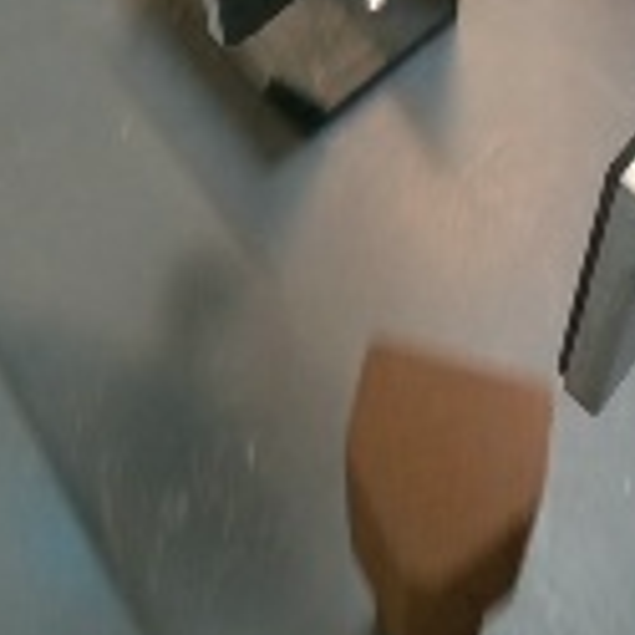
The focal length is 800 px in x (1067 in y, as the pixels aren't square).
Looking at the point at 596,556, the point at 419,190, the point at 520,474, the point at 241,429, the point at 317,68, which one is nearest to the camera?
the point at 520,474

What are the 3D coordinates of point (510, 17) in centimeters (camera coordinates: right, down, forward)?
(8.9, -10.3, 35.7)

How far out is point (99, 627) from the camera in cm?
23.0

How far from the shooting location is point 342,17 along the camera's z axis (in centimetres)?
35.3

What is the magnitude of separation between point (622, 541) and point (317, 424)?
0.105 meters

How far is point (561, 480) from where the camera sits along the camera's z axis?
0.259 m

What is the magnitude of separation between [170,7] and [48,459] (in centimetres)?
17.7

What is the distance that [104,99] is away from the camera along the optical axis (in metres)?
0.351

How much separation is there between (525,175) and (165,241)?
14.5 centimetres

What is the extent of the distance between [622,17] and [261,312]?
19.8cm

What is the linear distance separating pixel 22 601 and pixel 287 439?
0.091 m

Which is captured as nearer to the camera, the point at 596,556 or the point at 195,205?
the point at 596,556

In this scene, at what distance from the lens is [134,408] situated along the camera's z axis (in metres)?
0.282

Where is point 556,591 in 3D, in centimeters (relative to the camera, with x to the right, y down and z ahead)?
(7.5, 6.4, 24.3)

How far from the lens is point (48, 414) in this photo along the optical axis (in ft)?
0.934

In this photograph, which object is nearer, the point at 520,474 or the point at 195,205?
the point at 520,474

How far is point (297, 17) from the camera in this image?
1.166 ft

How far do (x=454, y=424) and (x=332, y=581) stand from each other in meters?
0.106

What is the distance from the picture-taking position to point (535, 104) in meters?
0.333

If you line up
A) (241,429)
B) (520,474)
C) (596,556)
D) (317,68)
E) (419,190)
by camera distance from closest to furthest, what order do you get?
(520,474) → (596,556) → (241,429) → (419,190) → (317,68)

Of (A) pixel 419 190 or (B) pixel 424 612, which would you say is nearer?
(B) pixel 424 612

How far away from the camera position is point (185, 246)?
312 millimetres

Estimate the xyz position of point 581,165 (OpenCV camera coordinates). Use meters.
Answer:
(0.108, -0.047, 0.316)
